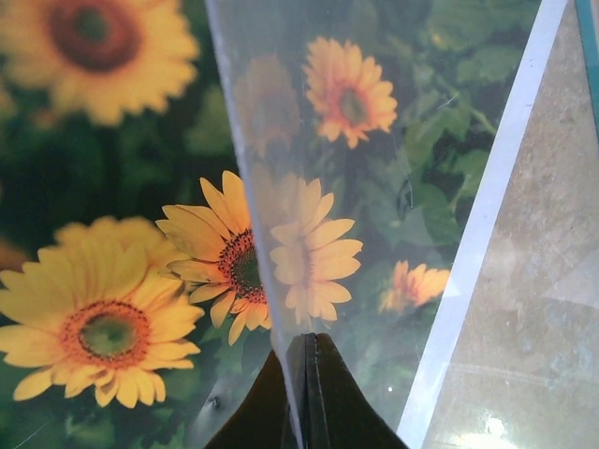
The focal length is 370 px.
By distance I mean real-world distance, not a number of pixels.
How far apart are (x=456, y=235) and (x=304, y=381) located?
0.118 meters

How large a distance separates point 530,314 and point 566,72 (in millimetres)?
129

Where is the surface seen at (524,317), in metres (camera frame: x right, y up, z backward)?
(0.116, -0.048, -0.188)

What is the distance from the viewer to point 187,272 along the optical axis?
0.409ft

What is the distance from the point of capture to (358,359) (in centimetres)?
15.2

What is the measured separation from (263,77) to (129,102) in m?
0.046

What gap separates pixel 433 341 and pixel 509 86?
128 mm

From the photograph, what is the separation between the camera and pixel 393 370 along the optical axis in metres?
0.158

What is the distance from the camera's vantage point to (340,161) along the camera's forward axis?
0.144 metres

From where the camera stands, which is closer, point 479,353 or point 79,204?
point 79,204

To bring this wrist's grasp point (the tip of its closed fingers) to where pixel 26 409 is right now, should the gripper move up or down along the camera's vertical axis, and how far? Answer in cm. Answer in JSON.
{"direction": "down", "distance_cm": 2.2}

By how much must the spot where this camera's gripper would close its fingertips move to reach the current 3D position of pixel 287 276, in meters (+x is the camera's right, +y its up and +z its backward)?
(-0.006, 0.015, -0.044)

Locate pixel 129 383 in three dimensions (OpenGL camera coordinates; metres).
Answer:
(-0.056, -0.052, -0.119)

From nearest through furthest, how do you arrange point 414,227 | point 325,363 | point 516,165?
1. point 325,363
2. point 414,227
3. point 516,165

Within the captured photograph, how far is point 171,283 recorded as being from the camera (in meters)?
0.123

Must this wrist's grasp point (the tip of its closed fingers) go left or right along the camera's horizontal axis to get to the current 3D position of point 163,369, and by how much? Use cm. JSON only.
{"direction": "left", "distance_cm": 4.8}

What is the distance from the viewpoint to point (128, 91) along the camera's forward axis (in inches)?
4.53

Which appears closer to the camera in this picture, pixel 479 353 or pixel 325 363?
pixel 325 363

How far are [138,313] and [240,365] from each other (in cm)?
4.0

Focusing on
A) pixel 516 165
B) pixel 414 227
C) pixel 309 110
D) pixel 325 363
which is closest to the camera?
pixel 325 363

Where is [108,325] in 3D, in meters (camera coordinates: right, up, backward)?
(-0.062, -0.032, -0.116)

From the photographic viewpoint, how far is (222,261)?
0.423 ft

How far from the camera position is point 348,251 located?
0.147 metres

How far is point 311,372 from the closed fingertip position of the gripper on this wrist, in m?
0.020

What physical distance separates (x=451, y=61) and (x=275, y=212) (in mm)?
106

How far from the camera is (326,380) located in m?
0.068

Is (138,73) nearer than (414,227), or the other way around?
(138,73)
